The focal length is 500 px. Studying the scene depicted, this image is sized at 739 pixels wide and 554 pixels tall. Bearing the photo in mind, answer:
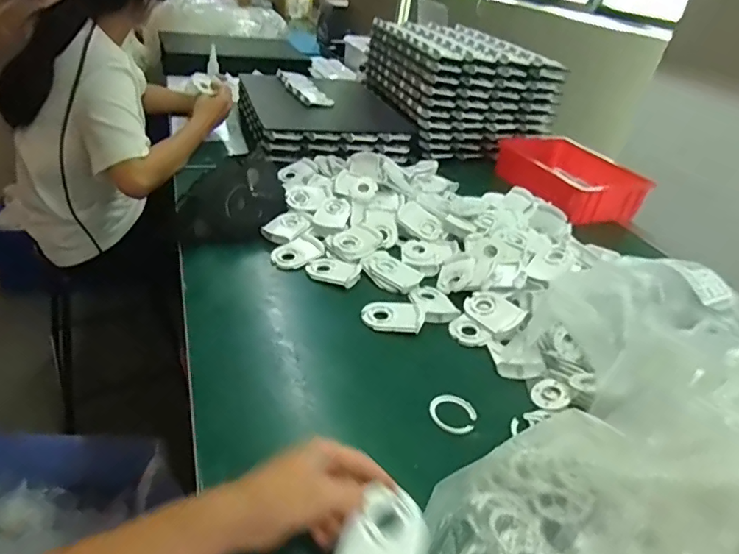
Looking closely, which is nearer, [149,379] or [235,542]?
[235,542]

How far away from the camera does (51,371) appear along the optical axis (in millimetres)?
1799

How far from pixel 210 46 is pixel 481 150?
1.017 metres

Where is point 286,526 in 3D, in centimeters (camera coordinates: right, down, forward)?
(-6.3, 18.6, 37.4)

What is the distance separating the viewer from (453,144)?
4.350 ft

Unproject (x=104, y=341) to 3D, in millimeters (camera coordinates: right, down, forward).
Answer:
(-989, 239, 1812)

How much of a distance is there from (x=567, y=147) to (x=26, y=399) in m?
1.988

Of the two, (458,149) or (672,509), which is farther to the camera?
(458,149)

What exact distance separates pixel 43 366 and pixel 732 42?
2.297 m

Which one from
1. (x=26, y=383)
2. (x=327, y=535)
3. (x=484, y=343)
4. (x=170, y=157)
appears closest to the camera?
(x=327, y=535)

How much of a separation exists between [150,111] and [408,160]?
728mm

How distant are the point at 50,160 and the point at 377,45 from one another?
3.148 ft

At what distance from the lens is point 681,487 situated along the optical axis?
42.2 cm

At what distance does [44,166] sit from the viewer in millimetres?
1053

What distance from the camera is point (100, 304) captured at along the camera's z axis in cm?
177.8

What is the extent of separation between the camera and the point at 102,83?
3.188 ft

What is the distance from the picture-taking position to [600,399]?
0.564m

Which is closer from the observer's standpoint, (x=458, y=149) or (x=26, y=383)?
(x=458, y=149)

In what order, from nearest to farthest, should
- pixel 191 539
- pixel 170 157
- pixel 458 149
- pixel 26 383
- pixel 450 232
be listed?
pixel 191 539 < pixel 450 232 < pixel 170 157 < pixel 458 149 < pixel 26 383

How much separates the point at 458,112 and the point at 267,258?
0.728 m

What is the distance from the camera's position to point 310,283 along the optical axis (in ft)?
2.505

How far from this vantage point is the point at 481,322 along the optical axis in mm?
721

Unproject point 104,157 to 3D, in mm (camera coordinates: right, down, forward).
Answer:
(-547, -247, 997)
